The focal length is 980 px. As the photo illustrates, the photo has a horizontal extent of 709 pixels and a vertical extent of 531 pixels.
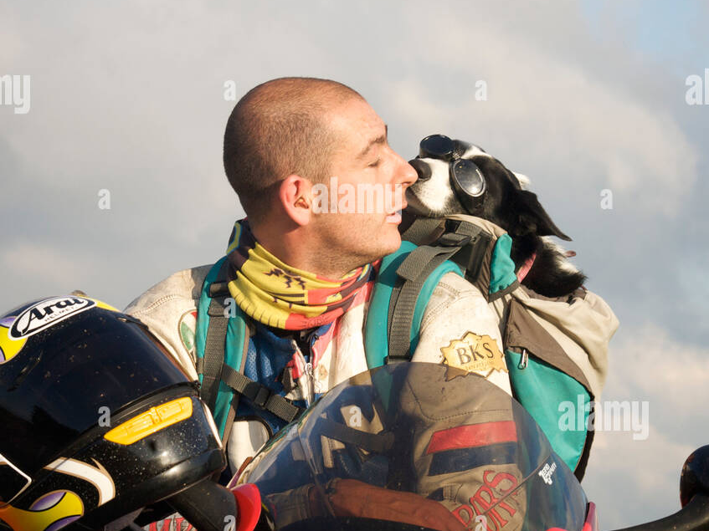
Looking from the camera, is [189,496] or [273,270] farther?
[273,270]

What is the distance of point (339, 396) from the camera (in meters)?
1.93

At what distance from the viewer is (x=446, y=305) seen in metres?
3.30

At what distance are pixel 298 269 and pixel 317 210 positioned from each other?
23 cm

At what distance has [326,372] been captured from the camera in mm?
3467

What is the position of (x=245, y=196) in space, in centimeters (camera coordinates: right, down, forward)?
(-41, -26, 372)

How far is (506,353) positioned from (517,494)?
1.94 metres

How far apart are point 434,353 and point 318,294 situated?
480mm

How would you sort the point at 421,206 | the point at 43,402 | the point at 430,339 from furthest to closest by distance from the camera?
the point at 421,206
the point at 430,339
the point at 43,402

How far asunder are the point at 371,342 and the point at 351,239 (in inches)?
14.4

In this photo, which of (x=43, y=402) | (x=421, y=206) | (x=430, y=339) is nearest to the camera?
(x=43, y=402)

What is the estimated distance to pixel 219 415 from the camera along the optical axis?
3370 mm

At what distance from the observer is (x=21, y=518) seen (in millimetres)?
1697

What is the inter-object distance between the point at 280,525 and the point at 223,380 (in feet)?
5.60

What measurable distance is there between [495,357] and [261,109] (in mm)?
1243

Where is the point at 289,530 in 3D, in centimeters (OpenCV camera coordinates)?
(-11, 45, 169)

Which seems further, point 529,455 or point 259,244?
point 259,244

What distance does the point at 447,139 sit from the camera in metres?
4.24

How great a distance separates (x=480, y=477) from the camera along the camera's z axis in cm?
175

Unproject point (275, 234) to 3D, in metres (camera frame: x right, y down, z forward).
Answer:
(-0.29, -0.11, 3.61)

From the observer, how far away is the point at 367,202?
3423 mm

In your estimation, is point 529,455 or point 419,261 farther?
point 419,261

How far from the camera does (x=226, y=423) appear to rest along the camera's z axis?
3.36 meters
